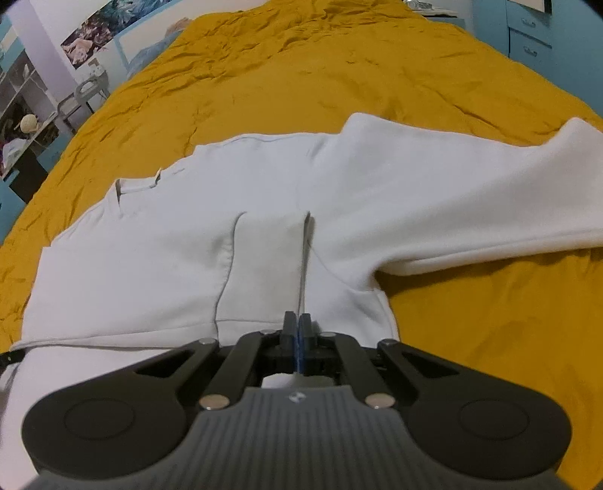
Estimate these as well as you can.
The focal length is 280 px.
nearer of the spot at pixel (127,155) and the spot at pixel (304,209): The spot at pixel (304,209)
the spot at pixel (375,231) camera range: 167 millimeters
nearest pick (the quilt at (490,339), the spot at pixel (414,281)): The quilt at (490,339)
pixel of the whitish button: Not in the image
